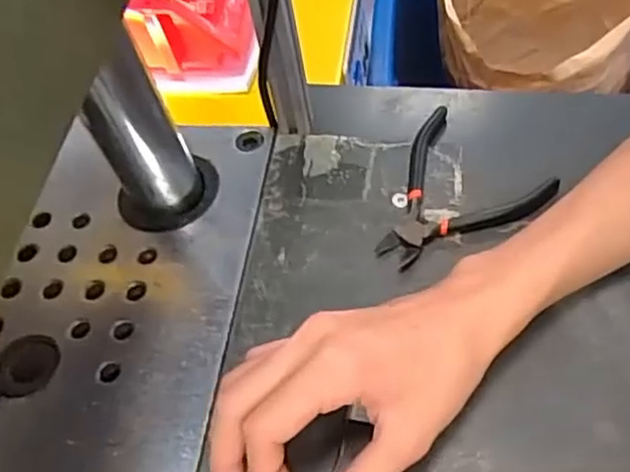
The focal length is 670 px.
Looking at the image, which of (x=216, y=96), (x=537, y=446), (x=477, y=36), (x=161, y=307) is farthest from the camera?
(x=477, y=36)

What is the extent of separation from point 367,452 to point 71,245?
9.57 inches

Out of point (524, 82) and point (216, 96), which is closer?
point (216, 96)

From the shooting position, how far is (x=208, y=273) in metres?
0.428

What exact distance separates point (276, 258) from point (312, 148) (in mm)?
89

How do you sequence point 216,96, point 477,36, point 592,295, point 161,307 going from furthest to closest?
1. point 477,36
2. point 216,96
3. point 161,307
4. point 592,295

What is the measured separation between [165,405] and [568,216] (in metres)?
0.240

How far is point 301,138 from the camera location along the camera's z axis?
47.7 cm

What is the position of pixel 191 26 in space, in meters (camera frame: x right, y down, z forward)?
(-0.094, -0.168, 0.558)

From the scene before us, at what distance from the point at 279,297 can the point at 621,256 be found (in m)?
0.202

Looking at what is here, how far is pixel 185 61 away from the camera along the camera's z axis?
23.76 inches

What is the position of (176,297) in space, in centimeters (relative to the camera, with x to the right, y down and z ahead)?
(-7.8, 3.5, 42.5)

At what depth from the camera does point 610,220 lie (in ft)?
1.145

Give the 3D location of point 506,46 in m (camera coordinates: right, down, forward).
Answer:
(0.329, -0.326, 1.101)

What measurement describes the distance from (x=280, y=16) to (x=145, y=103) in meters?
0.091

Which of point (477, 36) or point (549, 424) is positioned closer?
point (549, 424)

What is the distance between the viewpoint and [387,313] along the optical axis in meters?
0.329

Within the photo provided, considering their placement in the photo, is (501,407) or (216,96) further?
(216,96)

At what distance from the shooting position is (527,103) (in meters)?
0.476

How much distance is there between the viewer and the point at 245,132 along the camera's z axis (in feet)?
1.595

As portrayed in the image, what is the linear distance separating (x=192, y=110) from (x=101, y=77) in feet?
0.777

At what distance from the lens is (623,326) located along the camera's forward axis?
0.367 meters

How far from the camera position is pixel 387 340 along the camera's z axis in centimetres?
31.6
